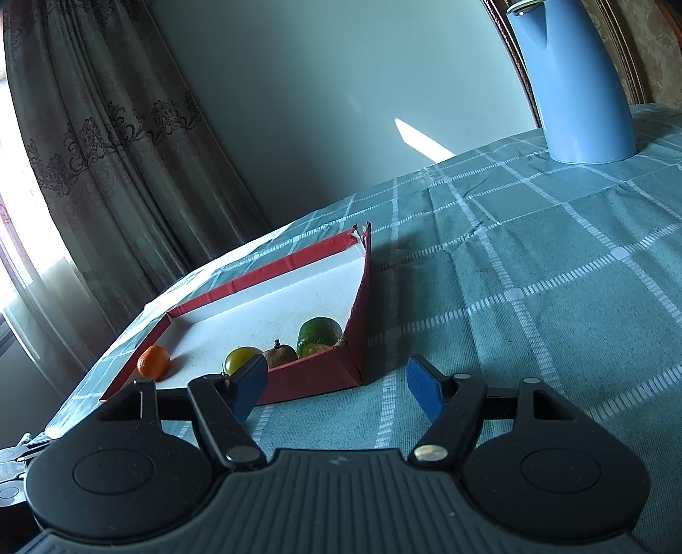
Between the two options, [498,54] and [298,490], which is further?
[498,54]

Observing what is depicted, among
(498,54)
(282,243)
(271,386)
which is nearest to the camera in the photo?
(271,386)

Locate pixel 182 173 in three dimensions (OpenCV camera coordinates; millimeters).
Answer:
(-663, -438, 1180)

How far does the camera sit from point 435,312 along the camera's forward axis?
21.8 centimetres

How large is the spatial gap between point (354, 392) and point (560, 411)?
0.136m

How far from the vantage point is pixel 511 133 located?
0.843 metres

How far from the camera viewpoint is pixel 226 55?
105.9 cm

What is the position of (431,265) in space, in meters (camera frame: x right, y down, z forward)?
(0.079, -0.011, 0.273)

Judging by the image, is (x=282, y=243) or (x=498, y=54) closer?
(x=282, y=243)

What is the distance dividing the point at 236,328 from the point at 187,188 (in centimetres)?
108.1

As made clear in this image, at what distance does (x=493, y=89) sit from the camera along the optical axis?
0.784m

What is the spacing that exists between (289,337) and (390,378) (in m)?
0.123

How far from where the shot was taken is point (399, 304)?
0.809ft

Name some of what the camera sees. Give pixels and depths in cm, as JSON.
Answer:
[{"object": "orange", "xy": [153, 362], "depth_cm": 31.5}, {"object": "dark green fruit", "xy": [320, 335], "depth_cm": 21.0}]

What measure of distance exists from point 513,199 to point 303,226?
0.414m

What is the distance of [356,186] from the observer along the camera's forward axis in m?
1.199

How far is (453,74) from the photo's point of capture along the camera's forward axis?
32.08 inches

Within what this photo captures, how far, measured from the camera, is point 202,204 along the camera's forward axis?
1.242m
